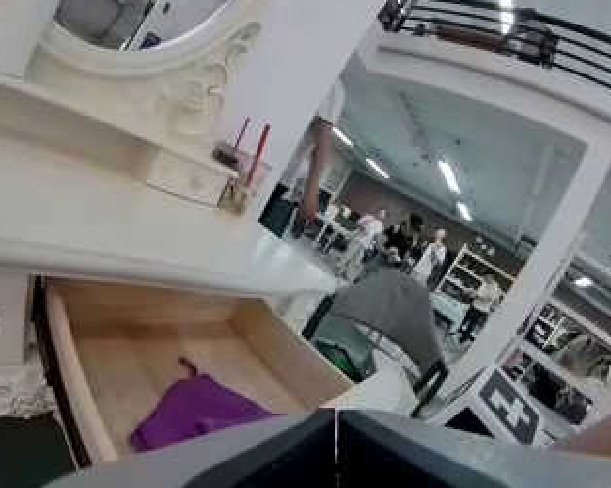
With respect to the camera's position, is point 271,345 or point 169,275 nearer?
point 169,275

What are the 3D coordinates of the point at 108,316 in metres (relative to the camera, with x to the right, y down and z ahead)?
(-0.258, 0.090, 0.347)

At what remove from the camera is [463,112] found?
2.77 meters

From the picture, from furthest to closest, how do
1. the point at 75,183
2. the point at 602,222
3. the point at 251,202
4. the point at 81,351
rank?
the point at 602,222 → the point at 251,202 → the point at 75,183 → the point at 81,351

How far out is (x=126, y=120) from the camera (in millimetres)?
543

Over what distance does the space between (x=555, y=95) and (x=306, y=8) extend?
252.9cm

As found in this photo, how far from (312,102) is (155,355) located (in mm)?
813

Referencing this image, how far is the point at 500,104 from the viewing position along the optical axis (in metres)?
2.20

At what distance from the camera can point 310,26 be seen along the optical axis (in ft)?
2.38

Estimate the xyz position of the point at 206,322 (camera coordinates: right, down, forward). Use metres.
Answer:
(-0.169, 0.131, 0.483)

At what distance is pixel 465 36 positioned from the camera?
264.3cm

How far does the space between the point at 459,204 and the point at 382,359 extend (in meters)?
4.04

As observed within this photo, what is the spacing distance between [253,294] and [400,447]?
360mm

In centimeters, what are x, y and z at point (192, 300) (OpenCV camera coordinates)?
(-17.5, 8.6, 44.2)

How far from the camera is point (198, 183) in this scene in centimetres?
59.8

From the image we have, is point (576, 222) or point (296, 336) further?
point (576, 222)

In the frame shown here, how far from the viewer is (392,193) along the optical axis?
180.71 inches

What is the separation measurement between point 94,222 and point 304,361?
1.111 feet

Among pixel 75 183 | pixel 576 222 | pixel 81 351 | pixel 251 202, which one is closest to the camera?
pixel 81 351

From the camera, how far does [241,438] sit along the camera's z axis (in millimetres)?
75

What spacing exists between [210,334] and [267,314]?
99 millimetres

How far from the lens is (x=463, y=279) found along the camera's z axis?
4.20 m

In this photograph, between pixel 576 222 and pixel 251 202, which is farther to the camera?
pixel 576 222
